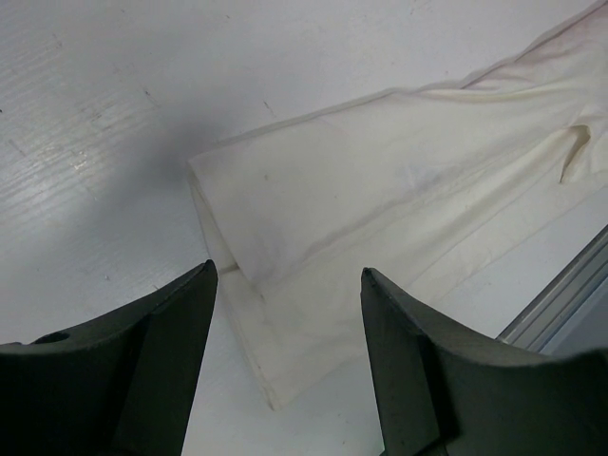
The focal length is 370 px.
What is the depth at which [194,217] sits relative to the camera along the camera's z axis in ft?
0.930

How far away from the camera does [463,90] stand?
354mm

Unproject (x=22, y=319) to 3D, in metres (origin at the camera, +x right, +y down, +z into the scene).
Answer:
(-0.190, 0.061, 0.249)

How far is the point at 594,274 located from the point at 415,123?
0.405 metres

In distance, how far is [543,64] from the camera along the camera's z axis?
395 millimetres

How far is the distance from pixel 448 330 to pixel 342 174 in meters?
0.249

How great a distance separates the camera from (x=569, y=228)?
0.489 m

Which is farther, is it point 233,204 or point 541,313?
point 541,313

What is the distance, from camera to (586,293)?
53.2 cm

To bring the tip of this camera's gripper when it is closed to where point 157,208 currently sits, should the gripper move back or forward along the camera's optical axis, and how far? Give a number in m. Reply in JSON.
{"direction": "forward", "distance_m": 0.122}

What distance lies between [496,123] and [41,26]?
38.8 centimetres

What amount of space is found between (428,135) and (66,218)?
1.006 feet

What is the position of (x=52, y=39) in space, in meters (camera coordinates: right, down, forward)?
(-0.155, -0.118, 0.228)

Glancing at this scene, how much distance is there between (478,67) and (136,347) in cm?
40.9

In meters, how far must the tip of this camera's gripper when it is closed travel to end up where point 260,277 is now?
0.171

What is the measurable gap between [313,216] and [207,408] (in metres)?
0.191

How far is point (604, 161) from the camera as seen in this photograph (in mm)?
482

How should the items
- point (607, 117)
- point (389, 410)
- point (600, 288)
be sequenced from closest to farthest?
point (389, 410) → point (607, 117) → point (600, 288)

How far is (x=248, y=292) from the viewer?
0.314 m

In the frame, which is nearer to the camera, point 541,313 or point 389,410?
point 389,410

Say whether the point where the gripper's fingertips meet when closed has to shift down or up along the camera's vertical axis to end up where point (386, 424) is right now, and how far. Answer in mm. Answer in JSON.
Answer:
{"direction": "down", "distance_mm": 40}

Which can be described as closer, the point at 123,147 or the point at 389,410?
the point at 389,410

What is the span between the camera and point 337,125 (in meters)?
0.317

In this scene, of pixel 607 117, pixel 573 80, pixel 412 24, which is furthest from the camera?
pixel 607 117

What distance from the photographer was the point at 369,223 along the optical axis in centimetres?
34.6

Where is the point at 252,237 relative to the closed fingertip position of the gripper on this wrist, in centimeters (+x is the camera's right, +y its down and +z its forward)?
(-3.5, -1.2, 15.7)

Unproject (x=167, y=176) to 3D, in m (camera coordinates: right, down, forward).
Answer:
(-0.098, -0.039, 0.270)
